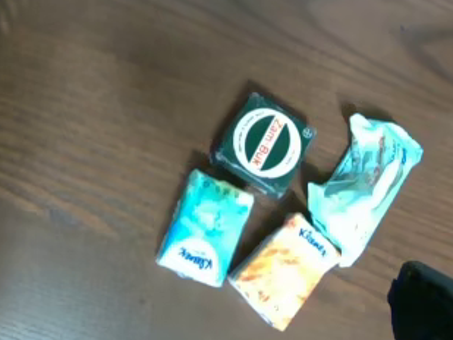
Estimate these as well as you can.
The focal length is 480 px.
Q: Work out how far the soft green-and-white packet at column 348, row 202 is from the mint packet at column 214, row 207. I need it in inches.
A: 4.0
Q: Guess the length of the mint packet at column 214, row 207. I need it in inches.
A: 2.9
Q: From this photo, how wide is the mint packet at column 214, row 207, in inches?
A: 2.0
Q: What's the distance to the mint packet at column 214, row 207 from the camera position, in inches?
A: 14.1
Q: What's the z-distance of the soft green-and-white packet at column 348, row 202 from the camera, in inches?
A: 14.3
